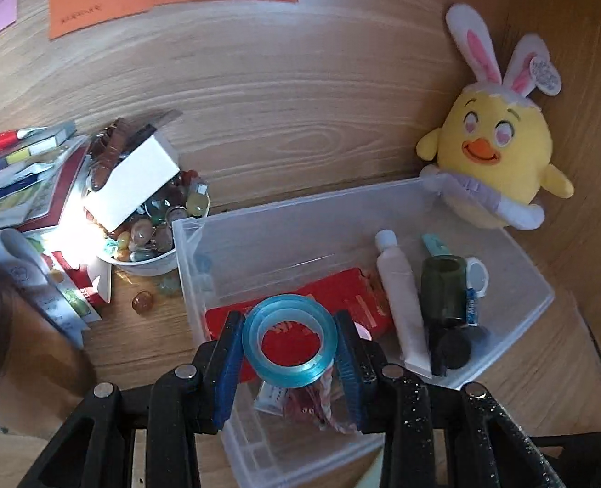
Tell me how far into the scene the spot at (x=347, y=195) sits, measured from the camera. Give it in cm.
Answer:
I'd estimate 21.1 cm.
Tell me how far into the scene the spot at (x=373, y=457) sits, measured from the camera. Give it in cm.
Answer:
It's roughly 14.8 cm from the lens.
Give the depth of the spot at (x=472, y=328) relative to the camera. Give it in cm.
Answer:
Close to 17.0 cm.
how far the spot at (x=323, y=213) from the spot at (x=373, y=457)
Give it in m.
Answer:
Best guess: 0.185 m.
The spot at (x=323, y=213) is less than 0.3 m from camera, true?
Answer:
yes
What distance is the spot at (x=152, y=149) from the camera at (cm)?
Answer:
It's about 16.4 cm away.
